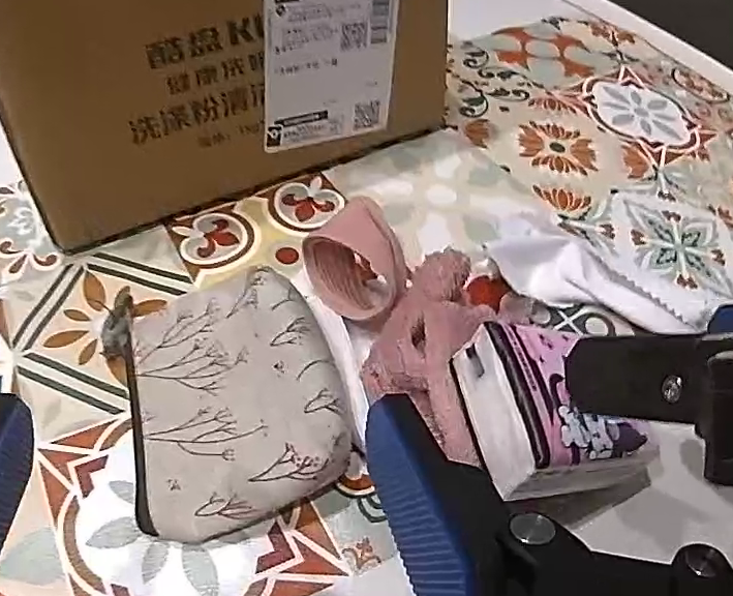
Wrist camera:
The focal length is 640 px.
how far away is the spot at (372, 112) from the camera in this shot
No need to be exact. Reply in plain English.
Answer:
The z-distance from the camera to the spot at (372, 112) is 33 cm.
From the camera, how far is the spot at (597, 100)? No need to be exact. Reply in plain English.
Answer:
In this image, the depth of the spot at (597, 100) is roughly 40 cm.
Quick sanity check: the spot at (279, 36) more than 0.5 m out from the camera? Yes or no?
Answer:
no
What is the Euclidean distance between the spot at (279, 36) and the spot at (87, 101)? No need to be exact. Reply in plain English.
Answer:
A straight line from the spot at (279, 36) to the spot at (87, 101) would be 9 cm long.
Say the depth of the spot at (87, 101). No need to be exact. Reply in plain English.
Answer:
From the lens, the spot at (87, 101) is about 24 cm away.
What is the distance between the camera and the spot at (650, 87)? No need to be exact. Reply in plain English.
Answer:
From the viewpoint of this photo, the spot at (650, 87) is 42 cm away.
